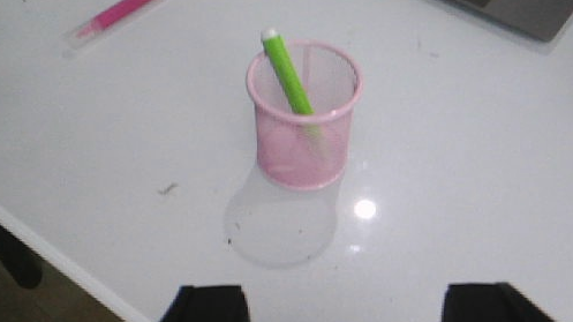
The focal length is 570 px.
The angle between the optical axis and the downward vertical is 38 degrees.
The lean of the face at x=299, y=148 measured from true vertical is 3 degrees.
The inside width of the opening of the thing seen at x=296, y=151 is 8.0 centimetres.
